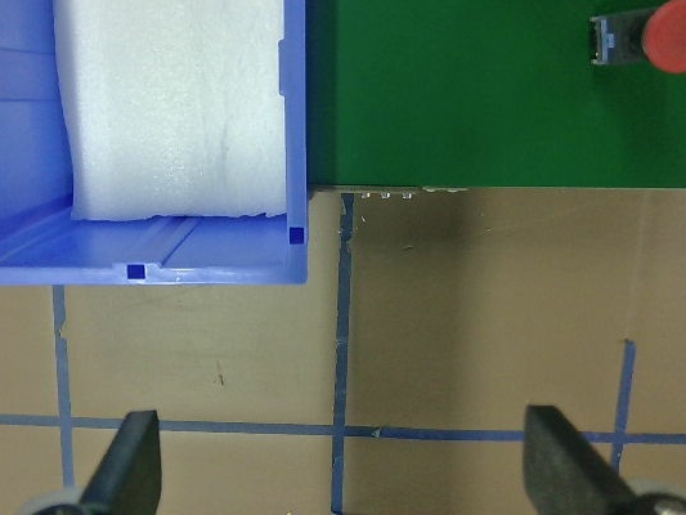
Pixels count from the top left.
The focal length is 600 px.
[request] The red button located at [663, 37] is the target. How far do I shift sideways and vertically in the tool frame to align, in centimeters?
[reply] 18.2 right, 12.9 up
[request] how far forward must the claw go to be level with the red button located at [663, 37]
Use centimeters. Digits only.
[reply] 16.9
